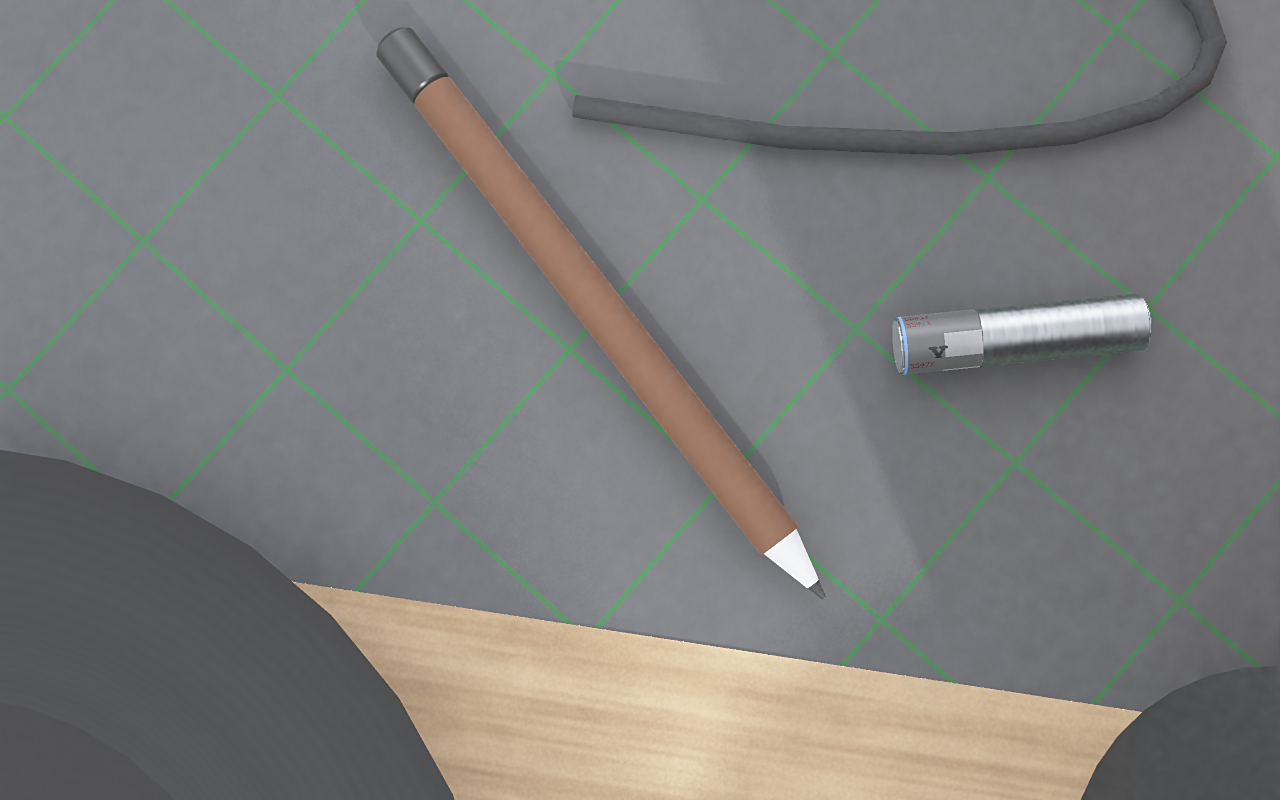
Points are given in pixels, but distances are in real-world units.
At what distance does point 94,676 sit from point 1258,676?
0.202 meters

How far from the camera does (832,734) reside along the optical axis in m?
0.244

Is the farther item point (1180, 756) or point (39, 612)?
point (39, 612)

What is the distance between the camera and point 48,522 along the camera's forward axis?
0.788 ft

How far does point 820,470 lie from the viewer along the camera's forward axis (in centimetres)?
25.0

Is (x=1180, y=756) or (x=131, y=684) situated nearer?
(x=1180, y=756)

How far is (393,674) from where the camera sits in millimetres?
249

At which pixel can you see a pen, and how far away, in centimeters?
[597,305], 24.7 centimeters

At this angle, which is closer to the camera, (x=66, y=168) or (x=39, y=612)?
(x=39, y=612)

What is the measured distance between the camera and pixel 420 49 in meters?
0.255

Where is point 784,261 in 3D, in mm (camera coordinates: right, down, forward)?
(27, -26, 255)

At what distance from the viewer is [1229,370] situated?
249 millimetres

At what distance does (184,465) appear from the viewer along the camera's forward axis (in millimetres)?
255

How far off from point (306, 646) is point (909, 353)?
0.117 metres

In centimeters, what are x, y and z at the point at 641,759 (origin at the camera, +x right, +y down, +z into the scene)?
(0.0, 6.5, 24.5)

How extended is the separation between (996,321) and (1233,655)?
0.240 feet

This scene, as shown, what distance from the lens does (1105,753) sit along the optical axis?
0.794ft
